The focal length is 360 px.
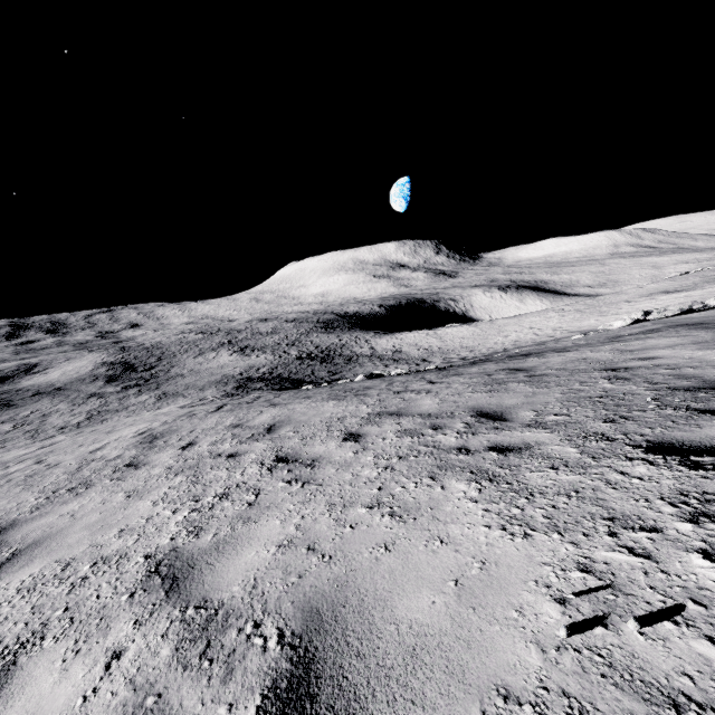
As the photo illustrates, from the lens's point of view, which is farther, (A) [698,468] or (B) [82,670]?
(A) [698,468]

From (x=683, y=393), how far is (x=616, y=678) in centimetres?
407

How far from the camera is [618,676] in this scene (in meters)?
1.29

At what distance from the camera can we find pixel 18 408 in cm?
3759

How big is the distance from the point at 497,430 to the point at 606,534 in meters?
2.20

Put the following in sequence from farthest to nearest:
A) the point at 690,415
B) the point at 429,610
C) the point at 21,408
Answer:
the point at 21,408
the point at 690,415
the point at 429,610

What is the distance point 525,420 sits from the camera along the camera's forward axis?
14.2ft

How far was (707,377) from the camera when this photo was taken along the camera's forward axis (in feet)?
15.2

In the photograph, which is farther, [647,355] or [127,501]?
[647,355]

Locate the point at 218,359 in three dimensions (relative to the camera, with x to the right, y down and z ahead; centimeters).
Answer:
(-2342, 28, 6019)

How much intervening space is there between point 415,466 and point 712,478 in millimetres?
2248

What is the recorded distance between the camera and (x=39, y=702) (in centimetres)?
186

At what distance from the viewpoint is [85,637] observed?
2.27m

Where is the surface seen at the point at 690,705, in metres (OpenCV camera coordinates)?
(1.08, 1.13, 1.16)

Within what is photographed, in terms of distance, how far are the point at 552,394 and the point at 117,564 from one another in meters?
5.53

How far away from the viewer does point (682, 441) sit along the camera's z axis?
9.46ft

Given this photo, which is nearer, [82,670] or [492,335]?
[82,670]

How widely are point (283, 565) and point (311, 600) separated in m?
0.47

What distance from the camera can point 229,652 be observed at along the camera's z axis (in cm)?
185

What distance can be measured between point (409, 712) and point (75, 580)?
313 cm

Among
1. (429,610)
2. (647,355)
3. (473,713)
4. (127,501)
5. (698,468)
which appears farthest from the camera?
(647,355)

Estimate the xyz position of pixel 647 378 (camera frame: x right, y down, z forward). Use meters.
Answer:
(4.20, 0.30, 5.18)

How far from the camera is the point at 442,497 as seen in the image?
2.93 meters
